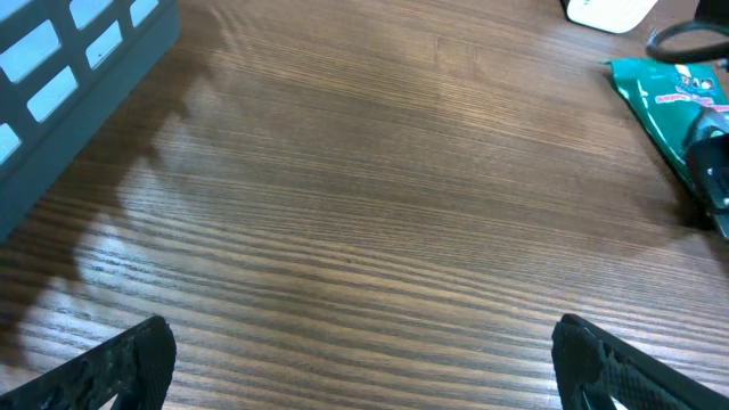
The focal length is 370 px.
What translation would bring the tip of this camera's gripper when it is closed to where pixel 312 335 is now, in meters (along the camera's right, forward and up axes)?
(-0.025, 0.083, -0.029)

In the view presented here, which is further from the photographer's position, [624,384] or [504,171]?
[504,171]

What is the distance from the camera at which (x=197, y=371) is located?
0.160 metres

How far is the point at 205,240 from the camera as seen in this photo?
0.189 m

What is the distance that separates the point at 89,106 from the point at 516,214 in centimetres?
25.8

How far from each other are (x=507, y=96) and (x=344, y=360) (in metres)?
0.248

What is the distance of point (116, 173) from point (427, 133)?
0.633 feet

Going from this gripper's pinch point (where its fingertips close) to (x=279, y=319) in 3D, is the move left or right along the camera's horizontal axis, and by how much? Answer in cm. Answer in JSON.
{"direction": "left", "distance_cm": 4.1}

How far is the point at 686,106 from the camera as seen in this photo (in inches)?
12.64

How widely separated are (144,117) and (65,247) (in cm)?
8.5

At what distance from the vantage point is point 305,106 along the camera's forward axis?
0.821 feet

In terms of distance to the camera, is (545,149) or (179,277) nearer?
(179,277)

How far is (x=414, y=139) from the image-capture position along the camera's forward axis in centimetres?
25.8

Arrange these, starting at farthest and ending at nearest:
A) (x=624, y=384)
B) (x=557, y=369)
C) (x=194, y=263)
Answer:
(x=194, y=263), (x=557, y=369), (x=624, y=384)

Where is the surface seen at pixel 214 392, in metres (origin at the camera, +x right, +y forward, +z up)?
(-0.065, 0.158, -0.080)

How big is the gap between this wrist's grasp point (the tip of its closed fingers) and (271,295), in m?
0.100

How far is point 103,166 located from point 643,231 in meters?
0.352

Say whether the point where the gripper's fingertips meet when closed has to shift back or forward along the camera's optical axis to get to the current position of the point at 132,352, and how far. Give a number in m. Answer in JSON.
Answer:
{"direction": "back", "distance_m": 0.018}

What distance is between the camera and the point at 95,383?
67mm

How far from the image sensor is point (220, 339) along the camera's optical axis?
16.8cm

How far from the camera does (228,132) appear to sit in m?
0.225

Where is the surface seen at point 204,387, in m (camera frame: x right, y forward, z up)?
(-0.070, 0.158, -0.078)

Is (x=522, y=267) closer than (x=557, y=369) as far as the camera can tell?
No

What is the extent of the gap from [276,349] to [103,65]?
0.551 feet

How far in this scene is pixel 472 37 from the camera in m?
0.340

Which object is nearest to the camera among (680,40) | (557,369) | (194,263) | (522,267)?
(557,369)

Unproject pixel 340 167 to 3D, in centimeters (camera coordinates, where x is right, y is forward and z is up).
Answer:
(-1.6, 23.1, 2.4)
